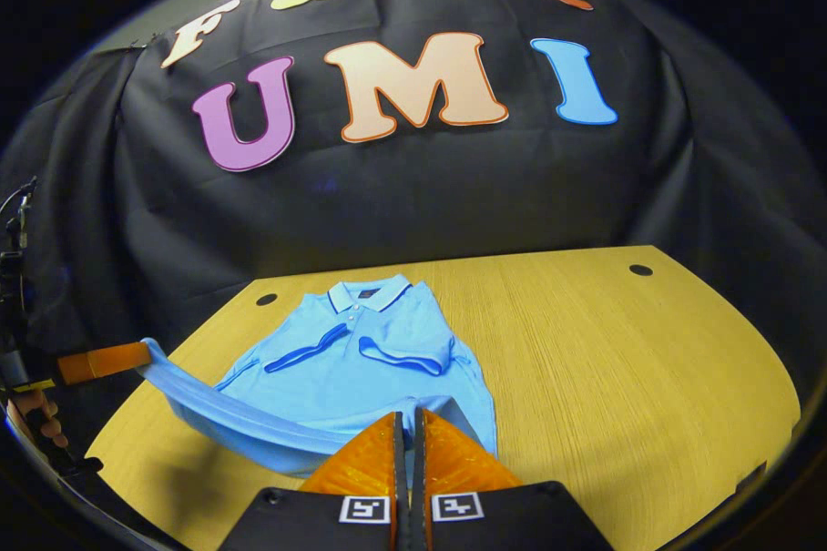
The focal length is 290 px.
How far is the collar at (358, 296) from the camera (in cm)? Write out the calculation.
Physical size ≈ 15.0 cm
Edges: (329, 300), (404, 290)
Size in pixels = sqrt((404 - 329)^2 + (300 - 290)^2) = 76 px
Distance from the camera = focal length * physical size / size in pixels = 290 * 15.0 / 76 = 57.2 cm
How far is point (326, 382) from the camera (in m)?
0.34
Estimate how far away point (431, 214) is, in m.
0.61
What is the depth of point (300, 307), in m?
0.54
